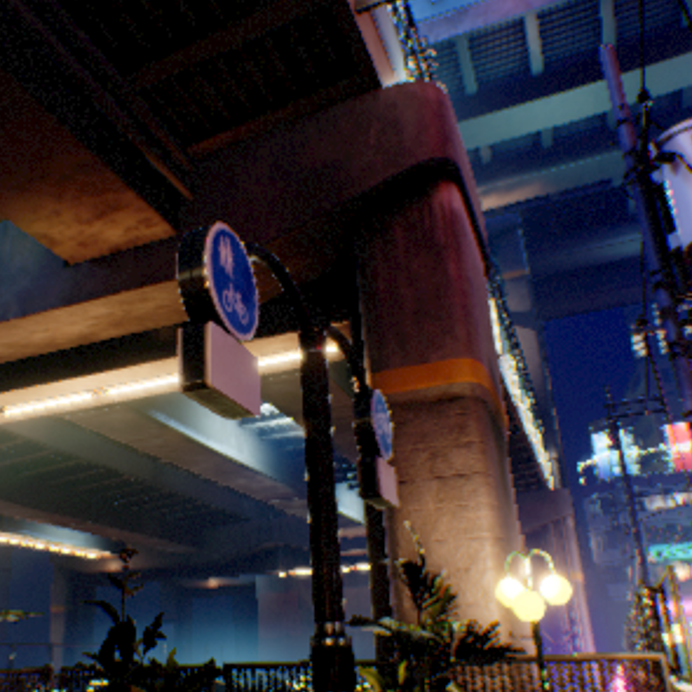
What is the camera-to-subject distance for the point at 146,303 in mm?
12066

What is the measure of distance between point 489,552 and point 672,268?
4491 millimetres

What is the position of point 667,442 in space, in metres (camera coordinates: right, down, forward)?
(28.31, 8.87, 71.94)

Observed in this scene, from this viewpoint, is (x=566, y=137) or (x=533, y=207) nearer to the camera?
(x=566, y=137)

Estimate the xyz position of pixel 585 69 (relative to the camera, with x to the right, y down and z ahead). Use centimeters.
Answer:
(952, -1128, 3318)

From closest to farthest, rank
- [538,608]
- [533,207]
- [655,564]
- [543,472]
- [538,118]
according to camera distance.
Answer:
[538,608] < [538,118] < [543,472] < [533,207] < [655,564]

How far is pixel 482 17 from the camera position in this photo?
3142 centimetres

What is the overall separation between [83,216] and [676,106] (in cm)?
3327

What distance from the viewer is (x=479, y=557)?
30.5 feet

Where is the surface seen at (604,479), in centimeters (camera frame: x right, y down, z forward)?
(2278, 1228, 7129)

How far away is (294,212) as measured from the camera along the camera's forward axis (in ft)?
36.5

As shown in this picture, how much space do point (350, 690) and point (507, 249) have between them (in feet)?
142

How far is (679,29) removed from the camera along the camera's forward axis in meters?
32.4

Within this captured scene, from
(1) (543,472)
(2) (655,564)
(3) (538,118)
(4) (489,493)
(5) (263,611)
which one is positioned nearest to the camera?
(4) (489,493)

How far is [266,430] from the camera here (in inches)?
1073

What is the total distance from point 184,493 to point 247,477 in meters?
10.4

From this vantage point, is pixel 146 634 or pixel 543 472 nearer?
pixel 146 634

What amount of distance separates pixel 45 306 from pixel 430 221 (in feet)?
20.8

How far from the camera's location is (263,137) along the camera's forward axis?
1179 centimetres

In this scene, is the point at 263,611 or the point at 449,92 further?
the point at 263,611

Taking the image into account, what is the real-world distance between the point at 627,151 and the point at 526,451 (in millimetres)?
23138

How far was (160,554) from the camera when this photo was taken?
44938 mm

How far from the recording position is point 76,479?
33.2 metres
